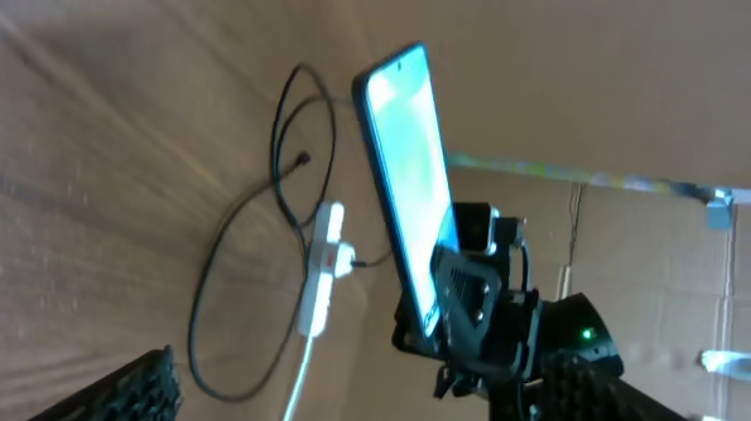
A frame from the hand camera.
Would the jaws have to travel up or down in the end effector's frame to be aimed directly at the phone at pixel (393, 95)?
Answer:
up
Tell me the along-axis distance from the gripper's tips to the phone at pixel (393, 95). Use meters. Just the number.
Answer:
0.130
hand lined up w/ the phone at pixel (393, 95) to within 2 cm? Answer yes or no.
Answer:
no
